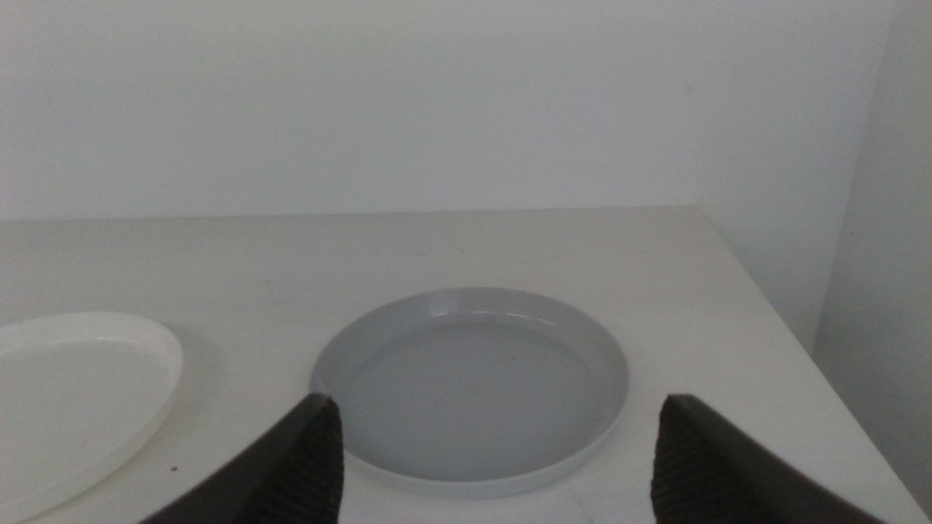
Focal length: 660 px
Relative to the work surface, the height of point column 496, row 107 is 10.4 centimeters.
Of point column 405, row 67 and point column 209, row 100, point column 405, row 67 is higher.
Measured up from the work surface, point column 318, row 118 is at 9.9 centimeters.
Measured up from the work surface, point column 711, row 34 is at 15.9 centimeters.
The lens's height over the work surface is 24.6 centimeters.
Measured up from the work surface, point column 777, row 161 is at 4.2 centimeters.
